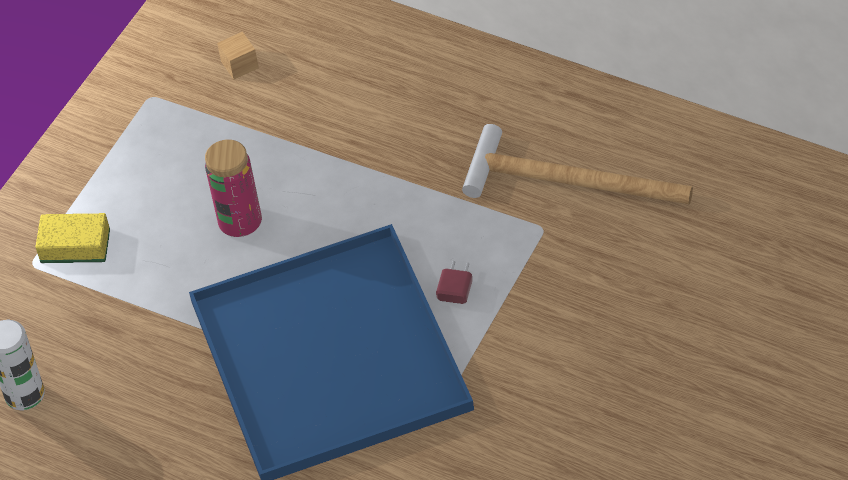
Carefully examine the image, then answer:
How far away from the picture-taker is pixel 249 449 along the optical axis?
3.51 metres

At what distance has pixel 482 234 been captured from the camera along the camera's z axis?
12.154 ft

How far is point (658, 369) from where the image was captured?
3.55 m

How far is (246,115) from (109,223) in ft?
0.84

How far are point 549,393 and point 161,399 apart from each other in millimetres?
501

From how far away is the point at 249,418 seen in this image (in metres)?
3.55

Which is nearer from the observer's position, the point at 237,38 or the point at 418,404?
the point at 418,404

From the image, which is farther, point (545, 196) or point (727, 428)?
point (545, 196)

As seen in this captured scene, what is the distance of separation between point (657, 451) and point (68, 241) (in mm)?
846

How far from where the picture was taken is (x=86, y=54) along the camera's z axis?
517.1 cm

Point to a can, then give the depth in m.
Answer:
(18,368), 3.518 m

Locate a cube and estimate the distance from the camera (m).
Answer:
(238, 55), 3.886 m

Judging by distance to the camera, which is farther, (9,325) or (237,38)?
(237,38)

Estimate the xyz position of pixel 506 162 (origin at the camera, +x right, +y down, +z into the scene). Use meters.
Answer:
(0.111, -0.105, 3.746)

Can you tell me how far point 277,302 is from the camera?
12.006 feet

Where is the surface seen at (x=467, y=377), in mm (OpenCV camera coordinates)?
(56, 176, 3564)

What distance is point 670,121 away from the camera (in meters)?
3.80

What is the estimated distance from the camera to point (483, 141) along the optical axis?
377.0cm

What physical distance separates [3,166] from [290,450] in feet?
5.47
